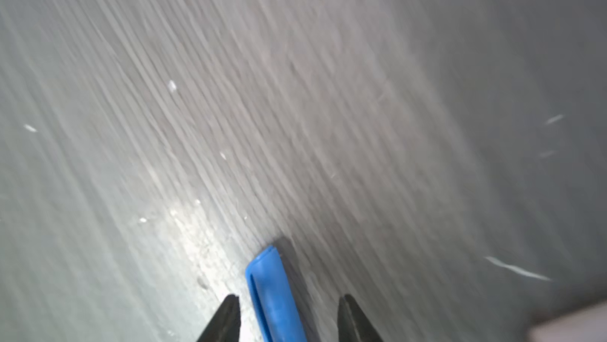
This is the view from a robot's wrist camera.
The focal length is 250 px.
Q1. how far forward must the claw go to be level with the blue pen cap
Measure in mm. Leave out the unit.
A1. 5

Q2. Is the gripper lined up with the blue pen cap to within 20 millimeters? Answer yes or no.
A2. Yes.

